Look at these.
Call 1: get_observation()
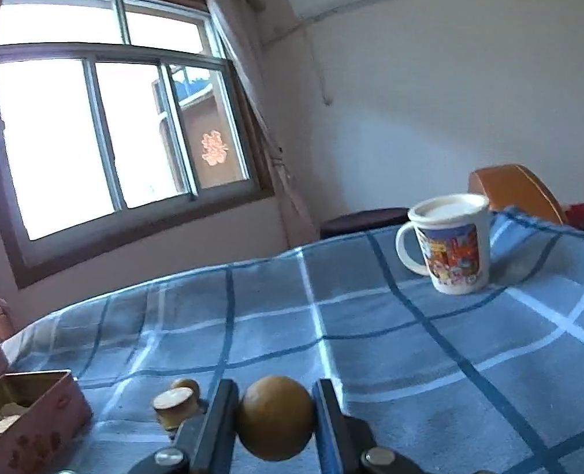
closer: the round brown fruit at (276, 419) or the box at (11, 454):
the round brown fruit
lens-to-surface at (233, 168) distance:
248 centimetres
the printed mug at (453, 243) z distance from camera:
35 centimetres
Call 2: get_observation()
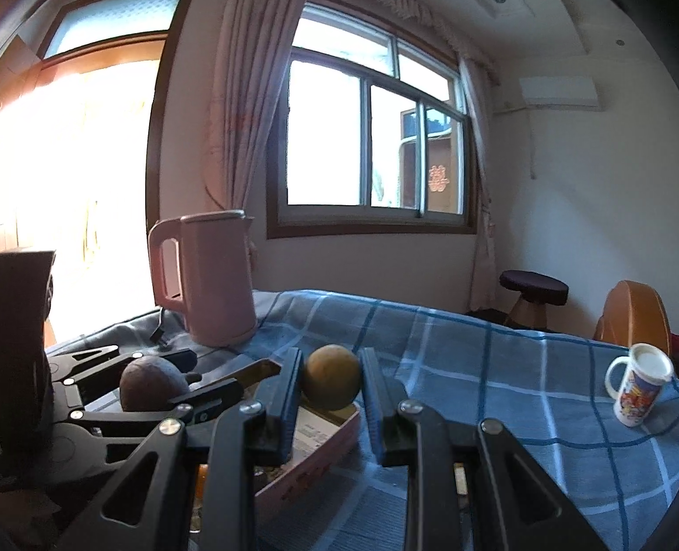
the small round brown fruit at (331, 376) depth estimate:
10 centimetres
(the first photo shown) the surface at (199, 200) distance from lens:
205 centimetres
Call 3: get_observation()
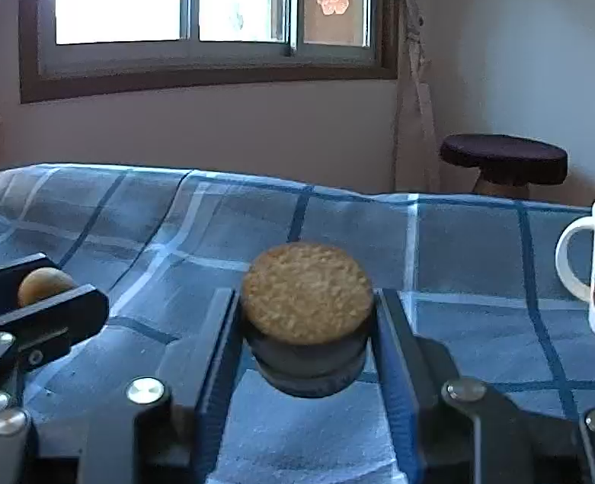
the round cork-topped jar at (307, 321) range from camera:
11 centimetres
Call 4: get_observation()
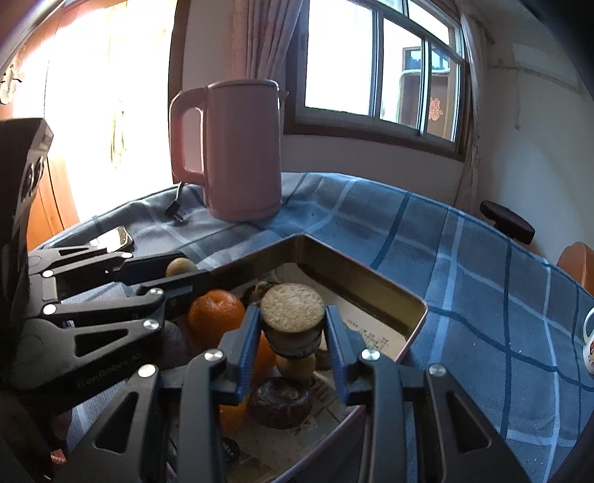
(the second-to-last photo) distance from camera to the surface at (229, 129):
167 centimetres
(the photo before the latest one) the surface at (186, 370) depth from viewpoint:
9 centimetres
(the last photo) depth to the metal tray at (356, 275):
21 centimetres
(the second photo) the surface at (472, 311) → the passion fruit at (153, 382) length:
268 centimetres
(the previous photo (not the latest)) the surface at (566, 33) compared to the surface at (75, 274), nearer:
the surface at (75, 274)
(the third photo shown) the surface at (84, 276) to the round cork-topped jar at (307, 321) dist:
34 centimetres
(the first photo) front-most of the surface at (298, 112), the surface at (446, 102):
the surface at (446, 102)
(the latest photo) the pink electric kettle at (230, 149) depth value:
31 centimetres
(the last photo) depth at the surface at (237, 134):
30 centimetres
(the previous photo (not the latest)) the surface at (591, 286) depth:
31 centimetres
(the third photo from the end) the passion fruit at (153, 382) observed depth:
11 centimetres
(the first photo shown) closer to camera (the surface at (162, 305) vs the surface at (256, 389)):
the surface at (256, 389)
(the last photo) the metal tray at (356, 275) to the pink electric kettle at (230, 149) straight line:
26 centimetres
